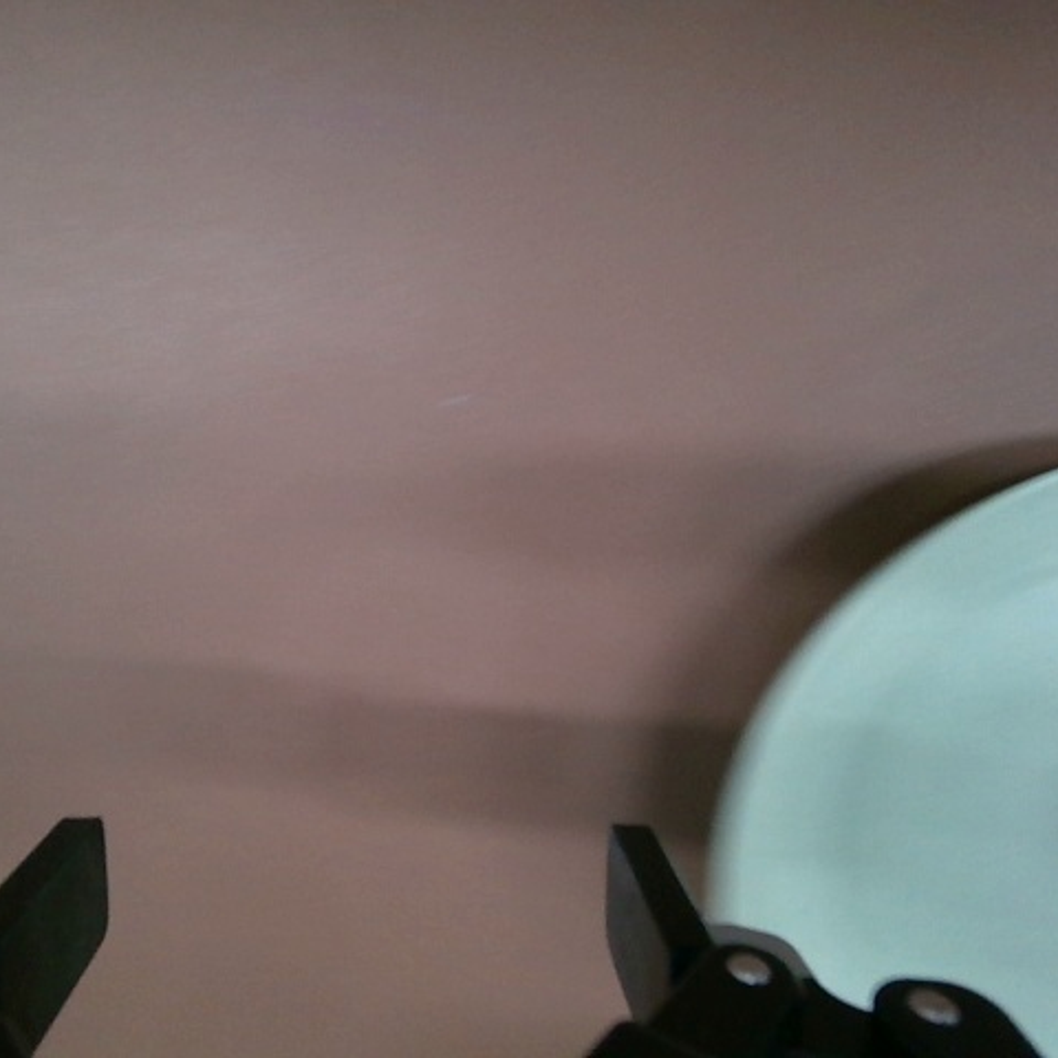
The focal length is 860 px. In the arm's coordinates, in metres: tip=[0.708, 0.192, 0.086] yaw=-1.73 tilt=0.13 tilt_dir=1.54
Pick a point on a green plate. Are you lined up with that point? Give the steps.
Green plate: pixel (944, 750)
Where the gripper would land: (416, 703)
Error right in the image ~ 0.140 m
Error up in the image ~ -0.008 m
Image right, in the arm's axes = (cos(yaw), sin(yaw)) = (cos(-1.73), sin(-1.73)) = (-0.159, -0.987)
Image up, in the arm's axes = (-sin(yaw), cos(yaw)) = (0.987, -0.159)
Move = error right * image right + error up * image up = 0.140 * (-0.159, -0.987) + (-0.008) * (0.987, -0.159) = (-0.030, -0.137) m
New position = tip + move = (0.708, 0.192) + (-0.030, -0.137) = (0.678, 0.055) m
Distance to move = sqrt((-0.030)**2 + (-0.137)**2) = 0.140 m
Lined up (within 0.02 m)? 0.140 >= 0.02, so no
